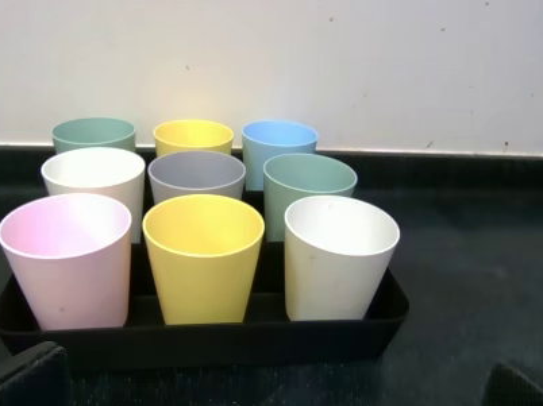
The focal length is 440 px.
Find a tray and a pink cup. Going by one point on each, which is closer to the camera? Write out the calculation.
Tray: at (147, 344), depth ≈ 28.1 cm
Pink cup: at (64, 236), depth ≈ 31.1 cm
Depths: 28.1 < 31.1
Closer: tray
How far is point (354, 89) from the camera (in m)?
0.489
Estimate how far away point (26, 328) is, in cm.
30.2
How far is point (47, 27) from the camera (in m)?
0.431
